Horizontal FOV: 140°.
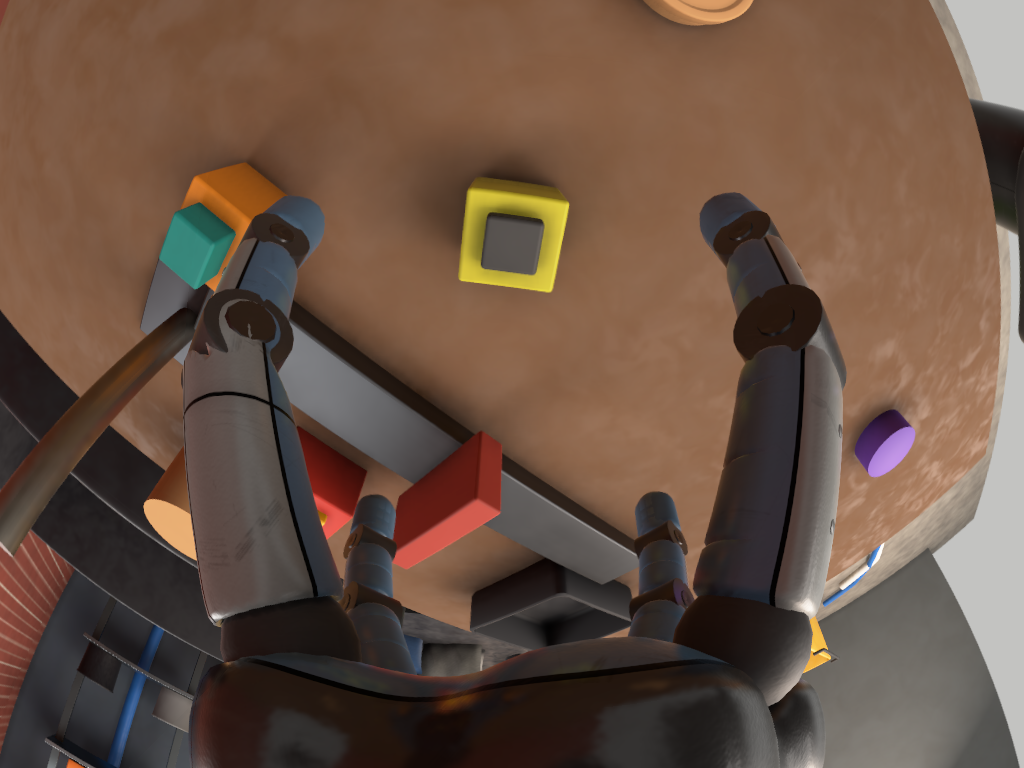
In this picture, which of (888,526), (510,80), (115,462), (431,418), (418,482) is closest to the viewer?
(510,80)

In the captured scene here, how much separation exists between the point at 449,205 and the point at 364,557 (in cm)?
17.7

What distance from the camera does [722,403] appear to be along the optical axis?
0.289 metres

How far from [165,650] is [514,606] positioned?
3195 mm

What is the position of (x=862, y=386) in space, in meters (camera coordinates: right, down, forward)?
(0.313, 0.002, 0.281)

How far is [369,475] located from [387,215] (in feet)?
0.699

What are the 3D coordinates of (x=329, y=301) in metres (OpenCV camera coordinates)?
(-0.115, -0.052, 0.242)

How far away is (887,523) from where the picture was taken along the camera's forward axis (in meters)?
0.427

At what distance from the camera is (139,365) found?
18.0 cm

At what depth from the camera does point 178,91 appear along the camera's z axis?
0.501ft

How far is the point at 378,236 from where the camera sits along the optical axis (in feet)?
0.721

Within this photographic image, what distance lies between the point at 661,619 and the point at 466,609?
0.442 m

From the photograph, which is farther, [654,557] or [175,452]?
[175,452]

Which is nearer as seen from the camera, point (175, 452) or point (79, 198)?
point (79, 198)

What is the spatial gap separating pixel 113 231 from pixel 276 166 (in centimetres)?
16.6

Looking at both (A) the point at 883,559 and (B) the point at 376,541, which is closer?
(B) the point at 376,541

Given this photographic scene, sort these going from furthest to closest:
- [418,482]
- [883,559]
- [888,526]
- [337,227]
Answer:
[883,559], [888,526], [418,482], [337,227]

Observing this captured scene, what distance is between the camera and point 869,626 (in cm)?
236.9

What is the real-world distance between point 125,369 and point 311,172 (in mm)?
160

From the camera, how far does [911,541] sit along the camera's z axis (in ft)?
6.973

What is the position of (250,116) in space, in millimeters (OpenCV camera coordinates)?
(-150, -153, 172)

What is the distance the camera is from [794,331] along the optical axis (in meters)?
0.055

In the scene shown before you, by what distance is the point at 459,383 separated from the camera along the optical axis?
10.93 inches
